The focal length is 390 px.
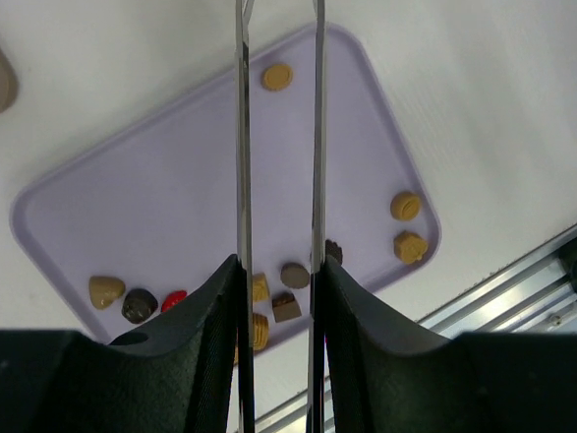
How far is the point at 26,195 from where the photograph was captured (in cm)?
29.9

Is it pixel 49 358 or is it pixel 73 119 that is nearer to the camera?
pixel 49 358

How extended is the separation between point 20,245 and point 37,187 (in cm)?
4.8

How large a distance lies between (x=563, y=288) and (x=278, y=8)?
14.44 inches

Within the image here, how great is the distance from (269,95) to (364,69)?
0.077 metres

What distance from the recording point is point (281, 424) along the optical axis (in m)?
0.380

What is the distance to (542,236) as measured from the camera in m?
0.356

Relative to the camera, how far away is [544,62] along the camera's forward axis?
1.039 ft

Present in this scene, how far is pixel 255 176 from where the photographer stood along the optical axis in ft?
1.035

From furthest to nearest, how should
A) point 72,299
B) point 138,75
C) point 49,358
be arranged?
point 72,299, point 138,75, point 49,358

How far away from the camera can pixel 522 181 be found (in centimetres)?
34.1

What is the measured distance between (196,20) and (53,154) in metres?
0.150

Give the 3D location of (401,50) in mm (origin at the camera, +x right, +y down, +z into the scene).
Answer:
(89, -131, 304)

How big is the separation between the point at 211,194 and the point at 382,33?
0.185 metres

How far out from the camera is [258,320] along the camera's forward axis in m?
0.333

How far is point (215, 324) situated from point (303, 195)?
0.800 feet

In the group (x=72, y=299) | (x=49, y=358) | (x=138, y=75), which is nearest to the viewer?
(x=49, y=358)

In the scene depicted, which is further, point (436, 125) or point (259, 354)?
point (259, 354)

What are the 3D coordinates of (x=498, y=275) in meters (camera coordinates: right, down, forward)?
(0.199, 0.055, 0.362)

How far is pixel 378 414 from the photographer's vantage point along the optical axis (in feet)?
0.200

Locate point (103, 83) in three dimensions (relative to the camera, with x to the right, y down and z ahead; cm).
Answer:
(-13.9, -10.0, 29.0)

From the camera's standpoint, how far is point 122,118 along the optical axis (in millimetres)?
297

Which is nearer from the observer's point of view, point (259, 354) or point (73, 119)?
point (73, 119)
